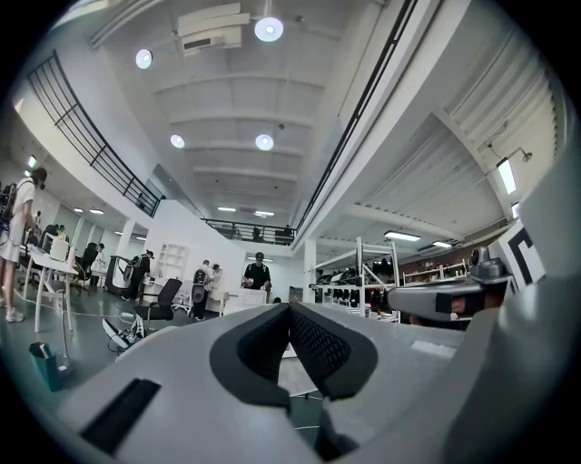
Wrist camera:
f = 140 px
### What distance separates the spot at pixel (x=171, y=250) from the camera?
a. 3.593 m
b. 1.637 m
a. 3.593 m

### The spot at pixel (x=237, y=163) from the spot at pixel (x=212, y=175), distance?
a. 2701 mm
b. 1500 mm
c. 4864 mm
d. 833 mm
b. 1500 mm

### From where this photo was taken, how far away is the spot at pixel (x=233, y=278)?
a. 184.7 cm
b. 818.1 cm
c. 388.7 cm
c. 388.7 cm

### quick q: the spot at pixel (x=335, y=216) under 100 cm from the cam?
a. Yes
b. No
b. No

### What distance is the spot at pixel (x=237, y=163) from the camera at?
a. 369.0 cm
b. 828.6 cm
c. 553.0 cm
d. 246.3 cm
c. 553.0 cm

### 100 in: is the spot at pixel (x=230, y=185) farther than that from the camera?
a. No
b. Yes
b. Yes

